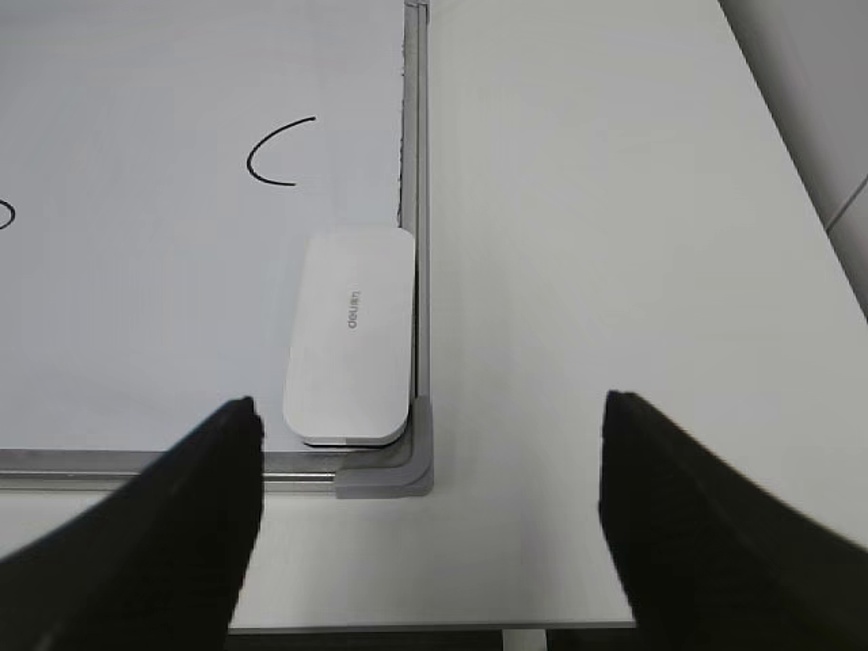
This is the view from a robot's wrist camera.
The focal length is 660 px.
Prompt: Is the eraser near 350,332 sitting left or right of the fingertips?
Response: Left

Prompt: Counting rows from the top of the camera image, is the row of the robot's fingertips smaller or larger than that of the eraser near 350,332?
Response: Larger

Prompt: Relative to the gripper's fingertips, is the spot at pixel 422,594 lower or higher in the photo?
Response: Lower

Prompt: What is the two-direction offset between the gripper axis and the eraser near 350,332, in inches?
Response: Left by 1.5 inches; down by 3.4 inches

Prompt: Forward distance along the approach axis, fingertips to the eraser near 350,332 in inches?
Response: 8.3 inches

